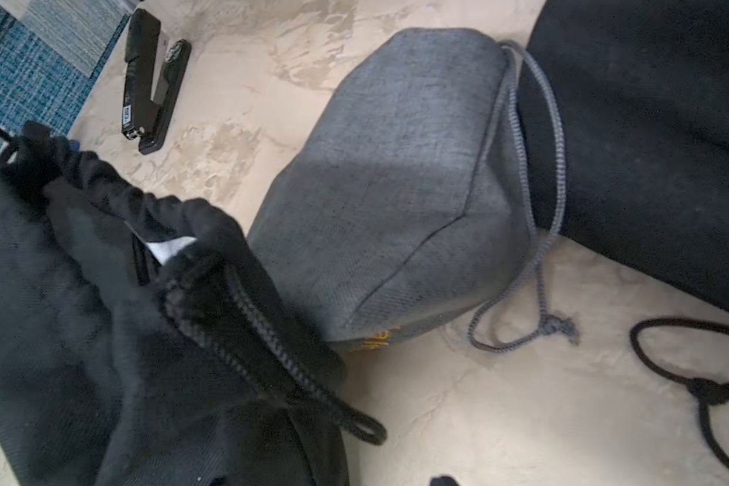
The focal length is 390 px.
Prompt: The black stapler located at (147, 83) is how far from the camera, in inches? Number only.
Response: 18.0

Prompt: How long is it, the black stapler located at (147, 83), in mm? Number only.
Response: 156

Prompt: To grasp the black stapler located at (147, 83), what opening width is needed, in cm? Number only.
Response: 6.2

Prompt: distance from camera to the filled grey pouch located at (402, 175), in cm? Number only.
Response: 21.1

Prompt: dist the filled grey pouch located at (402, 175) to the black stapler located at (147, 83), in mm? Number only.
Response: 388

